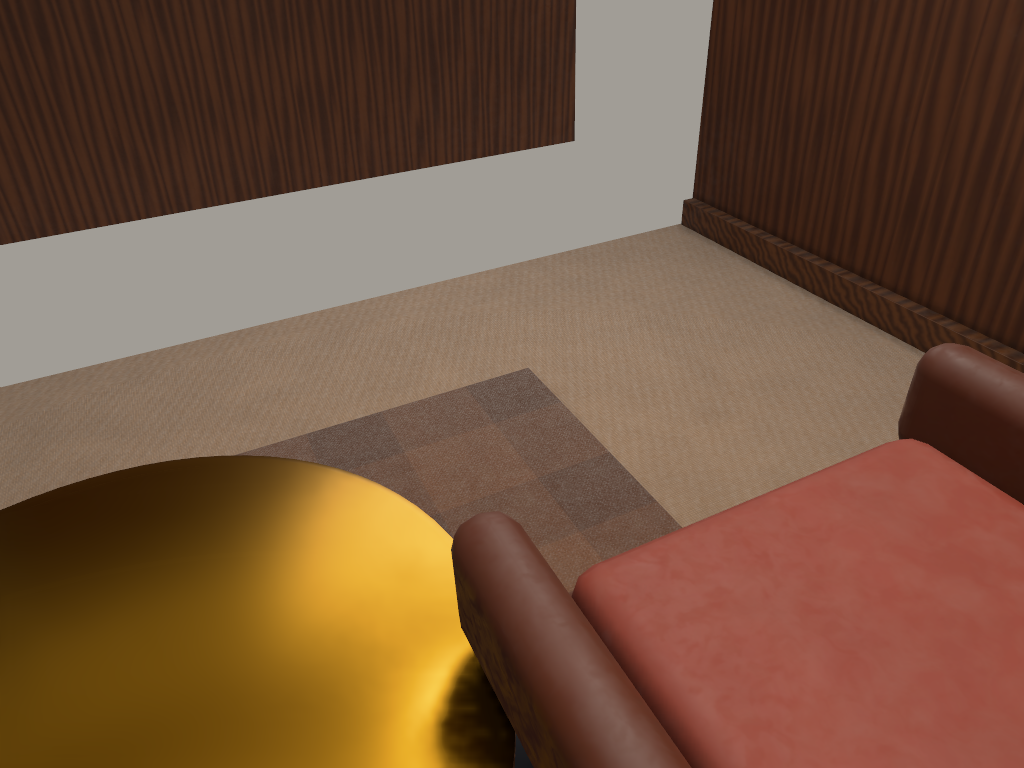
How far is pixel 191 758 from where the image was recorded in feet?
2.980

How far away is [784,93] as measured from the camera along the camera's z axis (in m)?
2.760

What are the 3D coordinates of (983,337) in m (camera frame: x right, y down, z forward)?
(1.489, -0.147, 2.291)

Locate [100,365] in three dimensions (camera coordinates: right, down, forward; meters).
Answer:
(-1.465, -0.066, 2.582)

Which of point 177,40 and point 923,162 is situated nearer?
point 923,162

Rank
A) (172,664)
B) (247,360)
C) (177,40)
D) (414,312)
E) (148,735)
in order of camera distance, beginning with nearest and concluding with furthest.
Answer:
(148,735), (172,664), (247,360), (414,312), (177,40)

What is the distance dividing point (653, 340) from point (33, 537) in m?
1.930

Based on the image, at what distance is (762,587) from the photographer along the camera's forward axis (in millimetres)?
889

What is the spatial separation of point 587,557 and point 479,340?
3.626 feet

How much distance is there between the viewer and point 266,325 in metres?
2.782

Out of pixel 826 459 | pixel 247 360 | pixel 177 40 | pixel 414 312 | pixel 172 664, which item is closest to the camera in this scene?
pixel 172 664

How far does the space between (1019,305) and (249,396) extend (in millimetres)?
2411

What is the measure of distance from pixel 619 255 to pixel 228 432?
1.803 meters

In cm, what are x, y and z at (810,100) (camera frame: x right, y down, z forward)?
(109.5, -104.0, 266.0)

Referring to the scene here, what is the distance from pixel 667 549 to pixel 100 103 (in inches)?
144.03

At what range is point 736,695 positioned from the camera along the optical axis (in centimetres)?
77.2

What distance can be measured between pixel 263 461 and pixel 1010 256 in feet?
7.133

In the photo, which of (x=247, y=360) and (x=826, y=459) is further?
(x=247, y=360)

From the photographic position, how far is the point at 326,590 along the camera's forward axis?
1.122 m

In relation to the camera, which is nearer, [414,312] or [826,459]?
[826,459]

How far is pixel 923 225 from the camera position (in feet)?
7.840

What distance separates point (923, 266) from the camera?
7.975 feet

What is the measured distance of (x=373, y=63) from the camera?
12.821ft
